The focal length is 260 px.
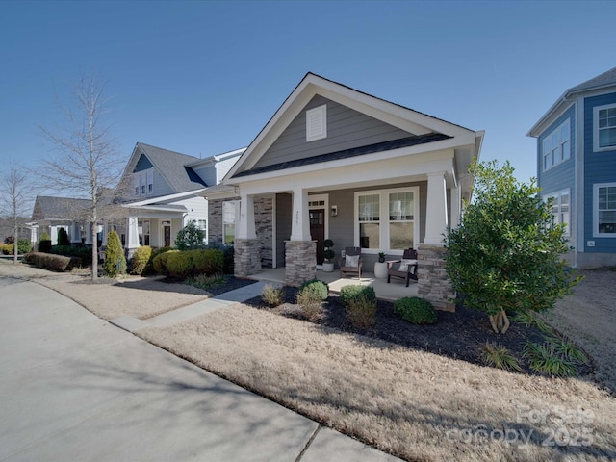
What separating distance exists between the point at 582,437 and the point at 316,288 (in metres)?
4.55

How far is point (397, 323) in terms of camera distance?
16.2ft

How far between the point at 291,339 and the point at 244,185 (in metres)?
6.04

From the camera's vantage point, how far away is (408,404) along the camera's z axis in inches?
109

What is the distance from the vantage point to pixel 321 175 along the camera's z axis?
7266 millimetres

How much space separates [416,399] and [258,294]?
201 inches

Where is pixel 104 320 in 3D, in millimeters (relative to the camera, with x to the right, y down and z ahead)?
(-4462, 1973, 5648)

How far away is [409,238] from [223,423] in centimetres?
760

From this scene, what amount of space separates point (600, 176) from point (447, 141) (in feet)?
34.5

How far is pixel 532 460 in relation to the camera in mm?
2090

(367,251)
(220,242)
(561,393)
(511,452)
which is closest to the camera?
(511,452)

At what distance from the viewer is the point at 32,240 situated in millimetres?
28219

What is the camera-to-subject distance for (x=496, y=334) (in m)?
4.47

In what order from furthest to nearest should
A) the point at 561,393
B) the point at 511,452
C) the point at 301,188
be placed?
the point at 301,188 > the point at 561,393 > the point at 511,452

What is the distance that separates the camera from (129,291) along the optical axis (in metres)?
8.30

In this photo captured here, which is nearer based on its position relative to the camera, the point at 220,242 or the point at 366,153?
the point at 366,153

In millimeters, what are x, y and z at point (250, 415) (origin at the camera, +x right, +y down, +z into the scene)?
(-595, 1914, 2676)

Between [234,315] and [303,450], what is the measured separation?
12.6ft

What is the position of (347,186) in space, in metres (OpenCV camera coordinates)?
(1.18, -1.32, 7.60)

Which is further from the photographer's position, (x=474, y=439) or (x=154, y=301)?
(x=154, y=301)

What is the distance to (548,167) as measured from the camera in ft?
46.4

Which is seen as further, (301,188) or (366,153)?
(301,188)

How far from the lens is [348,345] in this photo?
421 centimetres
